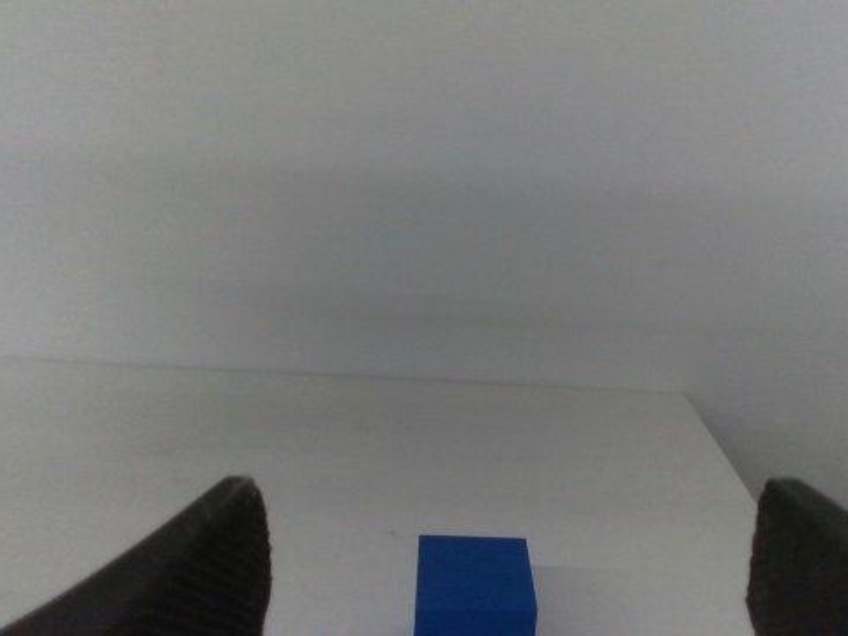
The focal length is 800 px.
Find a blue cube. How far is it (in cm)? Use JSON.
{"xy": [476, 598], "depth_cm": 33.1}
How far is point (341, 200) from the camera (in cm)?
62.8
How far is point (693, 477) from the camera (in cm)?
54.5
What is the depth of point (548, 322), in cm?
66.5
